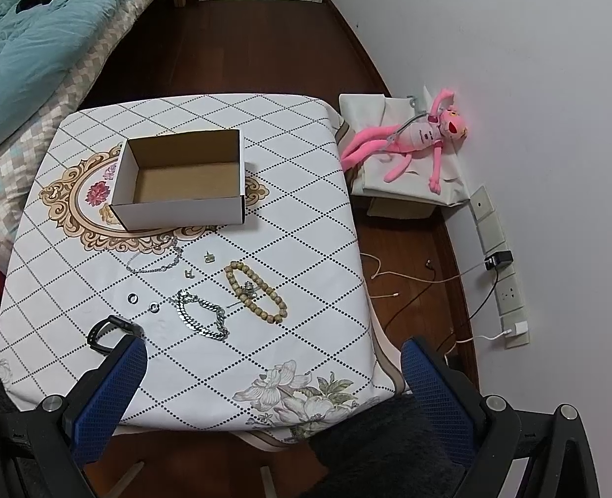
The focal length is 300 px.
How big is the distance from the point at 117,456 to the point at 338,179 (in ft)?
2.81

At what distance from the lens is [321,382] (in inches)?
13.76

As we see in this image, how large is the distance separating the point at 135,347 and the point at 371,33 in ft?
5.42

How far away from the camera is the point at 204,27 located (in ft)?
4.54

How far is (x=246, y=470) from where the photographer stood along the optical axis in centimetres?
61.3

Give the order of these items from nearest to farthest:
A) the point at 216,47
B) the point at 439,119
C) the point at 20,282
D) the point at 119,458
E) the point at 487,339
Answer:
the point at 20,282, the point at 119,458, the point at 487,339, the point at 439,119, the point at 216,47

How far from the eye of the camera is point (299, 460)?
2.131 ft

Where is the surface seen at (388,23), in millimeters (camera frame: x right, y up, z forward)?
(399, 995, 1050)

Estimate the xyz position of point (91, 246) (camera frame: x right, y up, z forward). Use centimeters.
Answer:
(-31.0, 0.5, 36.4)

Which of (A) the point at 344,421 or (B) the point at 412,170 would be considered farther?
(B) the point at 412,170

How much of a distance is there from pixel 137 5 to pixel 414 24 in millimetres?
1080

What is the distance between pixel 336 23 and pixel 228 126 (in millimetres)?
1734

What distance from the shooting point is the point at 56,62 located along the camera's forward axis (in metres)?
0.41

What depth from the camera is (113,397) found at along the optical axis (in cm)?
7.3

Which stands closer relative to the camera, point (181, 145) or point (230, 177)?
point (181, 145)

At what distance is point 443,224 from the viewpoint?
939mm

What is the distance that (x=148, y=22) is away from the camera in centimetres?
136.6

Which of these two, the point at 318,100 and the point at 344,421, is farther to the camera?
the point at 318,100

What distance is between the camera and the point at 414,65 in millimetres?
950

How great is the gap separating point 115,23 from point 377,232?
3.741 feet

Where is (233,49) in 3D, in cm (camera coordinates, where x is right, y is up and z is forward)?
(-34.6, 103.5, 129.8)

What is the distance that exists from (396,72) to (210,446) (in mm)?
1470

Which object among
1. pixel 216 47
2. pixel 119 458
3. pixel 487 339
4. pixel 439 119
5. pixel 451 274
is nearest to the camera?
pixel 119 458
